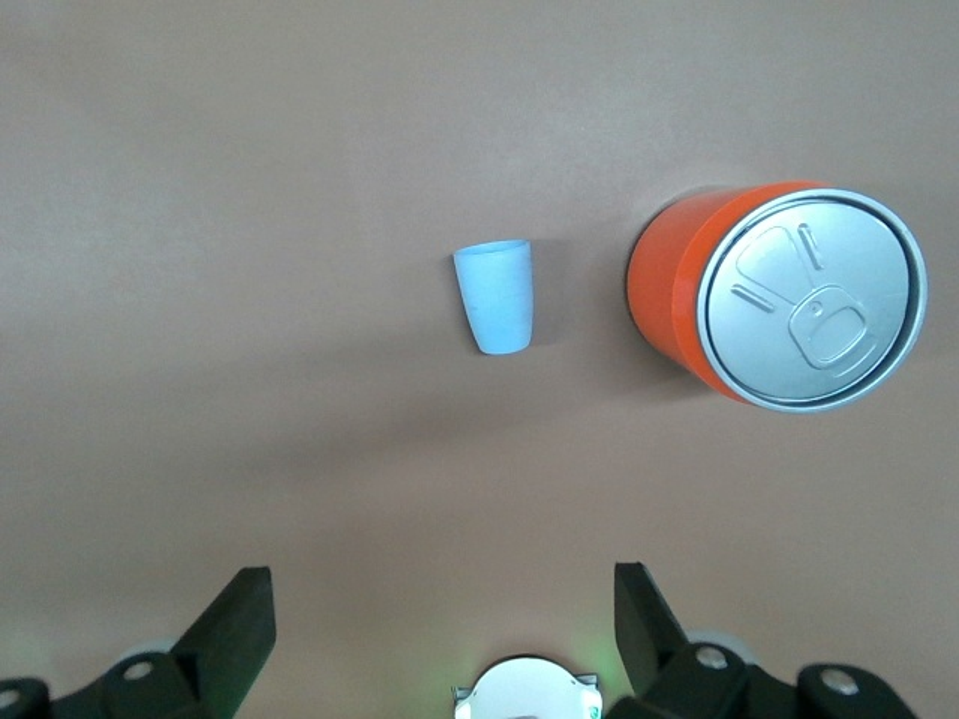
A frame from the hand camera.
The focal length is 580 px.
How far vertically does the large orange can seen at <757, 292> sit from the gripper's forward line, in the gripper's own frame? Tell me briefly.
Go 8.0 cm up.

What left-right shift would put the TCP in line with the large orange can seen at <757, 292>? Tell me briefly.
Close to 21.3 cm right.

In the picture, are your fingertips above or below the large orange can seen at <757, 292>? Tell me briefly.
In the picture, the fingertips are below the large orange can seen at <757, 292>.

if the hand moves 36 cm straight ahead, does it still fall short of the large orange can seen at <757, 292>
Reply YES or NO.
NO.

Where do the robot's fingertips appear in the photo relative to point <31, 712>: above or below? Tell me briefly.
The robot's fingertips appear above point <31, 712> in the photo.

